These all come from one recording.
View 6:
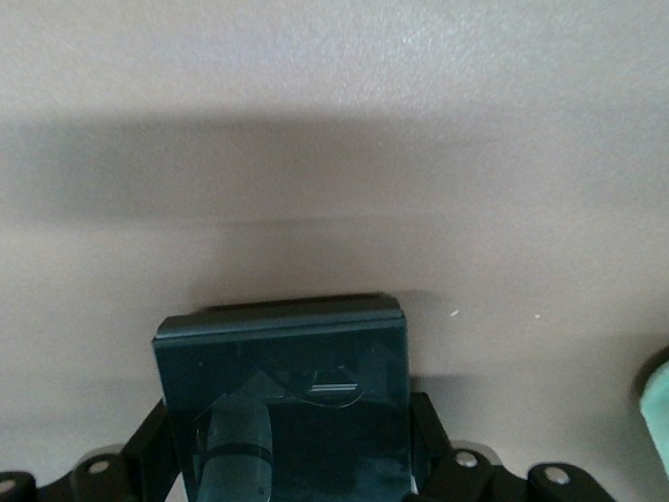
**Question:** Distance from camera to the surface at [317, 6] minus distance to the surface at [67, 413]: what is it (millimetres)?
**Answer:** -38 mm

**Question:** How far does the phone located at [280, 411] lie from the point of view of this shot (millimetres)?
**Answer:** 130 mm

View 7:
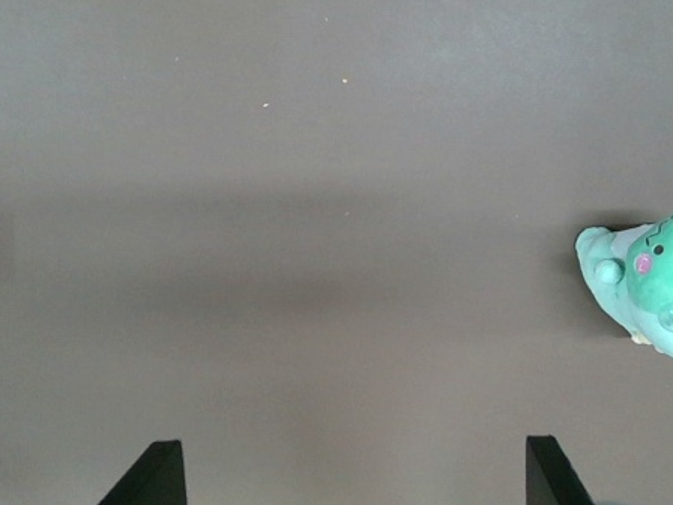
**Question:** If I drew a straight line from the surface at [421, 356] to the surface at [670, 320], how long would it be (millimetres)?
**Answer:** 273 mm

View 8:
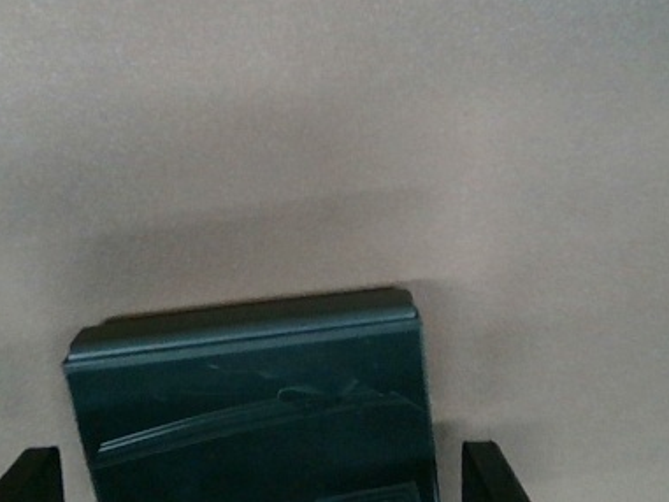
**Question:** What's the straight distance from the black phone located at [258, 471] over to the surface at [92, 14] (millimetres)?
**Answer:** 95 mm

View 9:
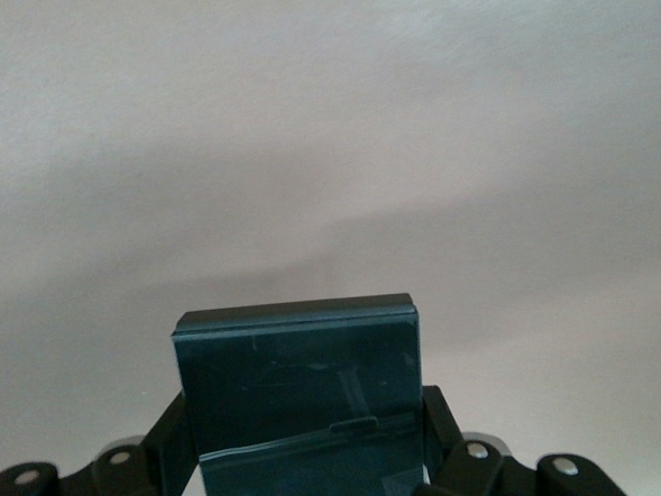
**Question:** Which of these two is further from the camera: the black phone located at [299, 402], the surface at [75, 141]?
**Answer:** the surface at [75, 141]

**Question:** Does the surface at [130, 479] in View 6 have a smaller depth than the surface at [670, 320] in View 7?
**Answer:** yes

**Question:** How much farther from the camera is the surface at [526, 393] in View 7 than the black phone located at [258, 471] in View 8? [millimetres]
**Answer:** 497 mm

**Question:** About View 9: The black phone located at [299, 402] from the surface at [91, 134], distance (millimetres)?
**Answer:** 152 mm

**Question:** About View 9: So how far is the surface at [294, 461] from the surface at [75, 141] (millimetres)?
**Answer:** 165 mm

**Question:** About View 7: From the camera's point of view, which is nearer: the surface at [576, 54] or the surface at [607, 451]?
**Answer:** the surface at [576, 54]

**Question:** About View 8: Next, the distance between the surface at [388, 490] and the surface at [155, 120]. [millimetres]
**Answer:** 88 mm

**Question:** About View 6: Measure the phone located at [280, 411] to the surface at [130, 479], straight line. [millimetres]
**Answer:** 42 mm

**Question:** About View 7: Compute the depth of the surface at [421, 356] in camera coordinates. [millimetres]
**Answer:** 638 mm

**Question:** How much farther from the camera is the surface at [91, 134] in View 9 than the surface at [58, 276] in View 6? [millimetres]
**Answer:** 62 mm

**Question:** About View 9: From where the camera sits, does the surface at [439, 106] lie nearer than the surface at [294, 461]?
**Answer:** no

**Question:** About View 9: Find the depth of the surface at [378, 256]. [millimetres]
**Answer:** 221 mm

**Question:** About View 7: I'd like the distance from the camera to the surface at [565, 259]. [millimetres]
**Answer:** 592 mm

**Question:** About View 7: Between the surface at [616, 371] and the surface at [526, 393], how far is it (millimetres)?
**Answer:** 102 mm

